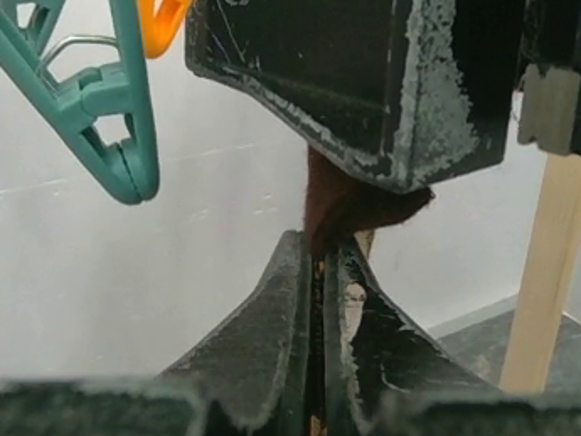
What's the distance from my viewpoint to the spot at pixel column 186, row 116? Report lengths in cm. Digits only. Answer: 52.5
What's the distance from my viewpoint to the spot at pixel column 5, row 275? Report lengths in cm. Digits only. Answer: 51.1
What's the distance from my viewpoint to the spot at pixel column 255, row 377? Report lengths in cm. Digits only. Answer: 8.0
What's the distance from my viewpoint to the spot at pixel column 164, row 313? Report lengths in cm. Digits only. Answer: 59.1
